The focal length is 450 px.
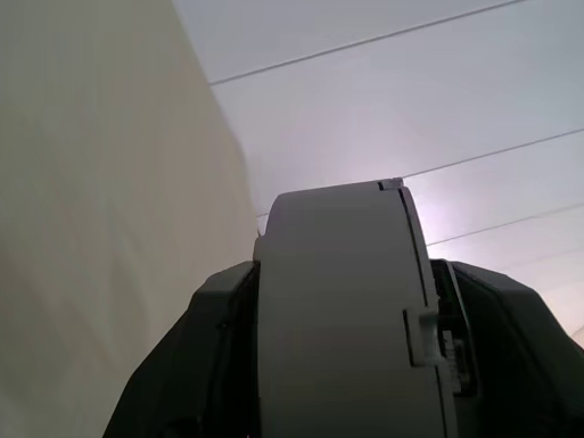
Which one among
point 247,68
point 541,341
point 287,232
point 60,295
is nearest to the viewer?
point 541,341

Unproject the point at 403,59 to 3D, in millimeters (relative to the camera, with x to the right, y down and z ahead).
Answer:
(174, -248, 692)

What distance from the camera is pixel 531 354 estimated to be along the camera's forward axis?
6.0cm

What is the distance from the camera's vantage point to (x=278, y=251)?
0.291 feet

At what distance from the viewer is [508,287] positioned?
0.073 meters

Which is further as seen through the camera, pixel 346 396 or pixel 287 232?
pixel 287 232

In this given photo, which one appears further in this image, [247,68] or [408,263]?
[247,68]

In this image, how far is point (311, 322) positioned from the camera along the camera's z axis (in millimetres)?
76

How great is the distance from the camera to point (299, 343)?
0.241ft

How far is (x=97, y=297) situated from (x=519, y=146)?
0.803 metres

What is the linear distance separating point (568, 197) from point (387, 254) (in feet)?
3.243

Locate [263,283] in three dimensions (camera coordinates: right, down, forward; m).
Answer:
(-0.005, 0.012, 0.083)

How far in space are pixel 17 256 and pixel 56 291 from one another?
0.023 metres

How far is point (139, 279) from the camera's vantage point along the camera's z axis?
25.5 centimetres

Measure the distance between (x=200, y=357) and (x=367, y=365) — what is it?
1.01 inches

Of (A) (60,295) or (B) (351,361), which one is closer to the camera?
(B) (351,361)

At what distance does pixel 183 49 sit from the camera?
56.7cm

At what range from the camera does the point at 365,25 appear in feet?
2.127

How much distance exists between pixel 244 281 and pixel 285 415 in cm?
2.8

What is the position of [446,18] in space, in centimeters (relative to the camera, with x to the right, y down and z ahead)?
(22.1, -28.6, 63.2)

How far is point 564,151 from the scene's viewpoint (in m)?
0.813

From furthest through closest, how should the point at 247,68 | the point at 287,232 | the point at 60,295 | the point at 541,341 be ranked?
1. the point at 247,68
2. the point at 60,295
3. the point at 287,232
4. the point at 541,341

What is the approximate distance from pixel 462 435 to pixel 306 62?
0.664 metres
